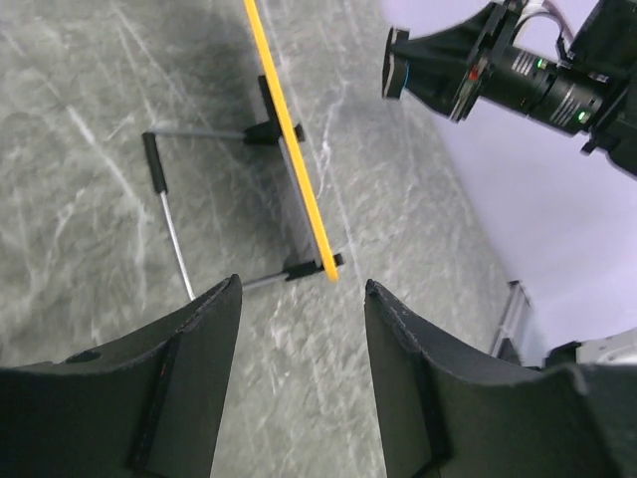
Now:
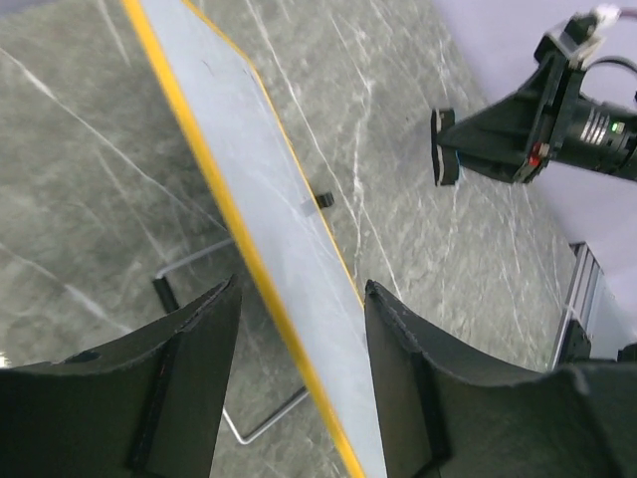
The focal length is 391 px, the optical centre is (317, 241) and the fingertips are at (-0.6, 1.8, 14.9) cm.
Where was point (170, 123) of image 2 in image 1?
[181, 37]
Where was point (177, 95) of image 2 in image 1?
out of view
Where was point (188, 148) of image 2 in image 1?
[193, 59]
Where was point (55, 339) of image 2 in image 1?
[46, 141]
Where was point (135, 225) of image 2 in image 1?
[137, 91]
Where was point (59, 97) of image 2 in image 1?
out of view
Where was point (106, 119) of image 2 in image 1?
[132, 11]
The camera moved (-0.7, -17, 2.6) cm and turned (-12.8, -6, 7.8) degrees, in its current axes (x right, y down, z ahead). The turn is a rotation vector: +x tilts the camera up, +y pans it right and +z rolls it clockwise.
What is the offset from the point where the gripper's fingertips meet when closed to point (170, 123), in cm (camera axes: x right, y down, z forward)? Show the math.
Match in image 1: (181, 37)
Lens distortion: small
With the camera's turn undone = (181, 37) rotated by (12.8, 6, -7.8) degrees = (173, -58)
Shift in y = -58 - 123 = -181 px
Pixels from centre = -58 - 241 = -299 px
Depth = (focal length × move down - pixels from centre × move ahead) / shift = (391 × (-17) - (-299) × 2.6) / (-181) = (-6647 - (-777.4)) / (-181) = -5869.6 / (-181) = 32.4 cm
Right of the camera = (x - centre x) × depth / focal length = (170 - 317) × 32.4 / 391 = -12.2 cm
Down from the camera = (y - centre y) × depth / focal length = (123 - 241) × 32.4 / 391 = -9.8 cm
Offset = (right, down, depth) - fingertips = (-12.2, -9.8, 32.4) - (-0.6, 1.8, 14.9) = (-11.6, -11.6, 17.5) cm
Would closing now pinch that exact spot? no
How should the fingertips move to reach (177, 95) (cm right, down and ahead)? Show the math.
Match in image 1: out of view, so can't triangulate
Depth ≈ 14.9 cm
Right of the camera = (x - centre x) × depth / focal length = (177 - 317) × 14.9 / 391 = -5.3 cm
Down from the camera = (y - centre y) × depth / focal length = (95 - 241) × 14.9 / 391 = -5.6 cm
Offset = (right, down, depth) - fingertips = (-5.3, -5.6, 14.9) - (-0.6, 1.8, 14.9) = (-4.7, -7.4, 0.0) cm
Would closing now pinch that exact spot? no
